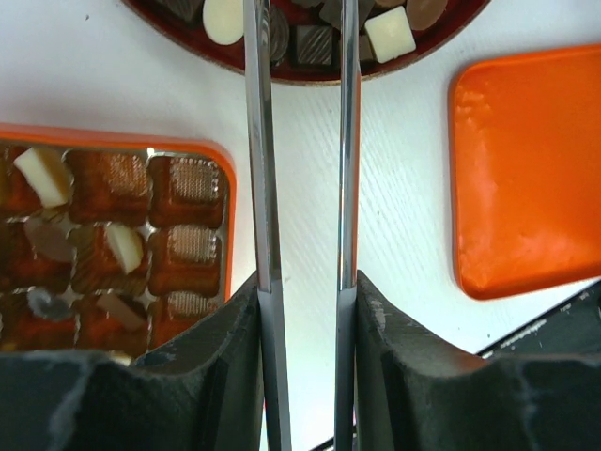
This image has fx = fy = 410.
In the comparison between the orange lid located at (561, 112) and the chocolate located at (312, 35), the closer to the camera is the chocolate.
